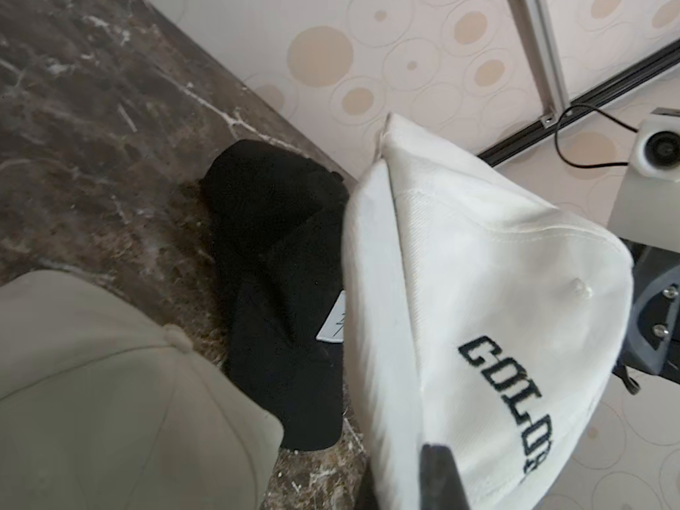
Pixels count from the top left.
The range from the camera to the surface at (227,127) is 56.3 cm.
Between the surface at (12,152) and the surface at (206,248), the distance is 15.9 cm.
The photo places the surface at (0,86) at a depth of 33.6 cm.
For the surface at (439,72) versus the surface at (12,152), closer to the camera is the surface at (12,152).
From the viewpoint of this photo, the surface at (141,106) is 44.8 cm away.
